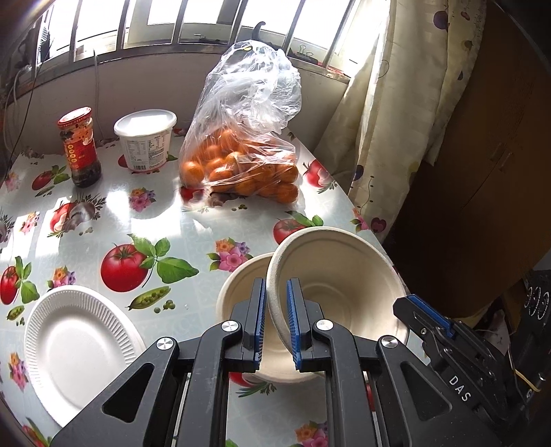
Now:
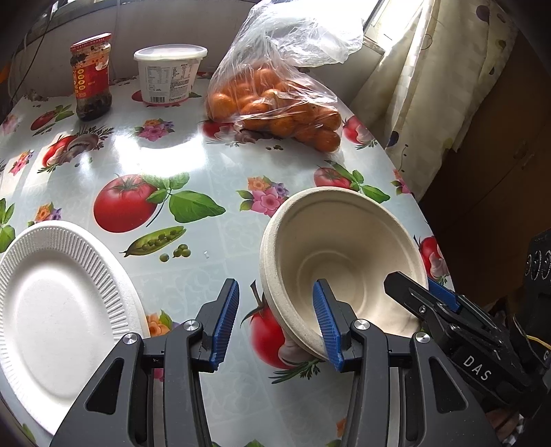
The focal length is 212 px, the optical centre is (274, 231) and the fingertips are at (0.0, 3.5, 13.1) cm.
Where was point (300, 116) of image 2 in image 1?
[258, 177]
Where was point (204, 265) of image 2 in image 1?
[185, 315]
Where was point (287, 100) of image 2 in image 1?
[245, 164]
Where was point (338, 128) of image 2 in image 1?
[296, 180]
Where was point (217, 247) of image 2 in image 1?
[193, 301]
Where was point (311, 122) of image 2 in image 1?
[270, 180]
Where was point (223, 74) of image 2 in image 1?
[190, 145]
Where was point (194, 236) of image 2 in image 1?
[176, 293]
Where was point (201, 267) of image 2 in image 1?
[183, 316]
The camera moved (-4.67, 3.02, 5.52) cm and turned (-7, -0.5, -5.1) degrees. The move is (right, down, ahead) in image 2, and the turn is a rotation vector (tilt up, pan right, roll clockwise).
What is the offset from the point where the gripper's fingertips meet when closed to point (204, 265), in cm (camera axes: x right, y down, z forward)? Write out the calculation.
In image 1: (185, 315)
Lens distortion: too large to triangulate
Depth ≈ 15.9 cm
Right of the camera ≈ -5.5 cm
Down from the camera ≈ 2.7 cm
From the fingertips = (right, down, depth) − fingertips = (-5.5, 2.7, 15.9) − (0.0, 3.5, 13.1) = (-5.5, -0.8, 2.8) cm
Is that point where the fingertips would close? no
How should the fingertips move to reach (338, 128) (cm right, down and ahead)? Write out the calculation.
In image 1: (296, 180)
Lens distortion: too large to triangulate
Depth ≈ 28.2 cm
Right of the camera ≈ 9.7 cm
Down from the camera ≈ -15.4 cm
From the fingertips = (right, down, depth) − fingertips = (9.7, -15.4, 28.2) − (0.0, 3.5, 13.1) = (9.7, -18.9, 15.1) cm
Is that point where the fingertips would close? no
